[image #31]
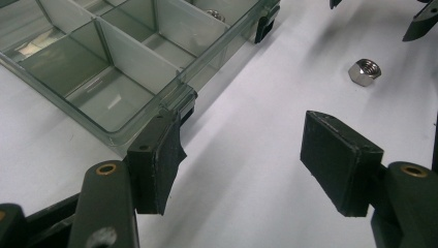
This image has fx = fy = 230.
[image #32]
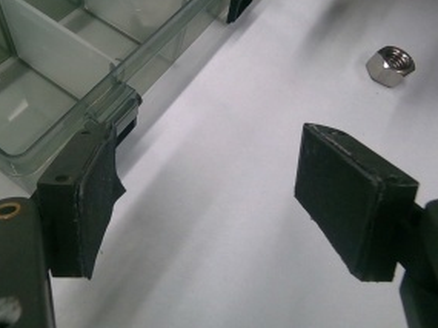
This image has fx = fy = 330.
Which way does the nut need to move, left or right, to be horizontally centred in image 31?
Left
